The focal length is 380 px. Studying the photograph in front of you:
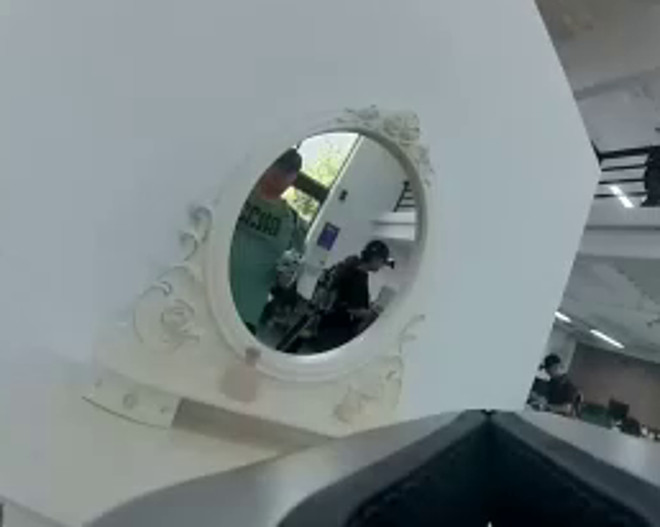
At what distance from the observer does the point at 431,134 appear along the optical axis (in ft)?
3.265

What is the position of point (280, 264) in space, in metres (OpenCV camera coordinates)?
(-0.114, 0.003, 0.945)

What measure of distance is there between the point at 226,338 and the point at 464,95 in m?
0.892

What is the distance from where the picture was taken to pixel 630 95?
384.0 cm

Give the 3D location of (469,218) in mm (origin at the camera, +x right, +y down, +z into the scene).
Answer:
(392, -128, 1062)

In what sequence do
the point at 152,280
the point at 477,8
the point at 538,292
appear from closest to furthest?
1. the point at 152,280
2. the point at 477,8
3. the point at 538,292

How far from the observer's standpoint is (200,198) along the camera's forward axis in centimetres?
84.5

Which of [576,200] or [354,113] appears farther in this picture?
[576,200]

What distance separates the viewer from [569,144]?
1.234 meters

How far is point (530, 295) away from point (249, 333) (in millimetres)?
905

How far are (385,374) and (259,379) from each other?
313 millimetres

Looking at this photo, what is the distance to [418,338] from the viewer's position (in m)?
1.033

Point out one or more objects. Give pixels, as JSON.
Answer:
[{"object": "mirror", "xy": [318, 236]}]

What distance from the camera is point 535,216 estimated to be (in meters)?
1.179

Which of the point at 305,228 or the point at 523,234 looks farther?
the point at 523,234

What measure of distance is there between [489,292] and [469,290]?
87mm

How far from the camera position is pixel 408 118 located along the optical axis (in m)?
0.930

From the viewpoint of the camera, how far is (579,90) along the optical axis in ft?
13.548
